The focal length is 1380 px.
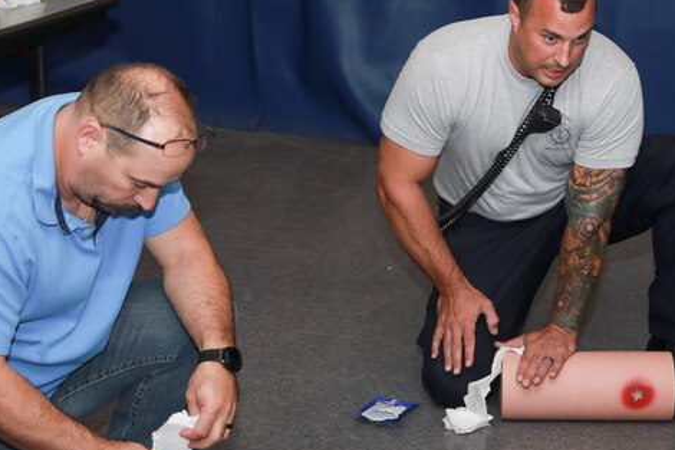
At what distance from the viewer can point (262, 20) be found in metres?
4.71

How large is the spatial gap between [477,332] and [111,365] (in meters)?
0.88

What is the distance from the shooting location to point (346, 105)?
15.2 ft

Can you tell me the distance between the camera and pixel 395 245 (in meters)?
3.74

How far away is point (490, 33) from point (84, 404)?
1.08 m

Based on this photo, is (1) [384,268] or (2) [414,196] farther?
(1) [384,268]

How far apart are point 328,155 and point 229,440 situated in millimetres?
1969

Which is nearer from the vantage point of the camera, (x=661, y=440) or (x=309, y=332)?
(x=661, y=440)

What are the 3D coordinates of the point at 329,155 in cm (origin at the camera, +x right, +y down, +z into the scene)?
(-3, -23, 454)

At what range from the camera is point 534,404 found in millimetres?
2700

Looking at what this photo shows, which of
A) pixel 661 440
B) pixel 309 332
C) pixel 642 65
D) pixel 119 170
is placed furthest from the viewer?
pixel 642 65

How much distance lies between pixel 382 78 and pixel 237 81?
0.55m

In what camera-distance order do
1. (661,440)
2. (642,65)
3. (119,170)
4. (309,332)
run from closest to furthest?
(119,170) < (661,440) < (309,332) < (642,65)

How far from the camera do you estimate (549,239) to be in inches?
116

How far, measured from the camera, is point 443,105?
2.70 m

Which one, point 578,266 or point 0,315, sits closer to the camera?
point 0,315

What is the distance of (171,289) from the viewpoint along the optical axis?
90.0 inches

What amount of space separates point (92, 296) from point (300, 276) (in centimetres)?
142

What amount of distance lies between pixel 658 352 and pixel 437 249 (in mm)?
485

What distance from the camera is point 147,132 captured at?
6.16 feet

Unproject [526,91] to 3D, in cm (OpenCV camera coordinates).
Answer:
(37, -26, 270)

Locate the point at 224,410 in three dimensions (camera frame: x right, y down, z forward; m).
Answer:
(-0.17, 0.29, 2.15)

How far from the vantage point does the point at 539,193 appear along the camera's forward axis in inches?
113
